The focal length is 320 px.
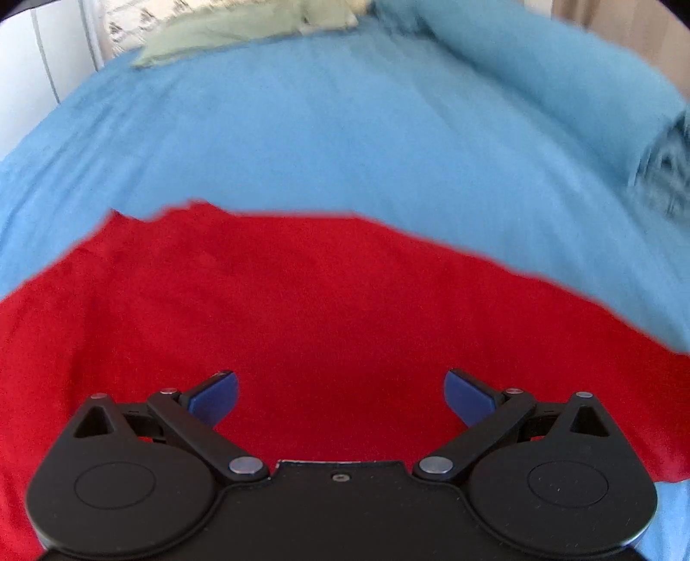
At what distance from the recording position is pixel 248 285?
214 mm

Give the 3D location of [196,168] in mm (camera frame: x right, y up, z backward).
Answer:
(-161, 144, -301)

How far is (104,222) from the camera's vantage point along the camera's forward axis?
0.842 feet

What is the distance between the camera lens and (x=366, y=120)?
1.166 ft

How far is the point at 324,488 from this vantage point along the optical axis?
2.17 inches

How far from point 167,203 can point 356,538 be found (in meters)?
0.32

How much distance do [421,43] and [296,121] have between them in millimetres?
579

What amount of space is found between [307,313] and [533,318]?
0.512 ft

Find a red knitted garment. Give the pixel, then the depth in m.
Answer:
(276, 319), 0.200 m

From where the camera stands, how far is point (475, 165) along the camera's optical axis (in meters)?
0.31

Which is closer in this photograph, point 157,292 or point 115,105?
point 157,292

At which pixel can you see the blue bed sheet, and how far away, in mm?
[345, 142], 324 mm

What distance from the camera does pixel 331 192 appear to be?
0.27m

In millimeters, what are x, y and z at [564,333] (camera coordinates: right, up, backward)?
(158, -23, -192)

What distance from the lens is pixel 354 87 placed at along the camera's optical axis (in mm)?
420

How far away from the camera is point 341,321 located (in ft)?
0.65

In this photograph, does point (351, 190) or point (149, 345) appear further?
point (351, 190)

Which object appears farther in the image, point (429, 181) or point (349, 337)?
point (429, 181)

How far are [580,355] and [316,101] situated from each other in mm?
434
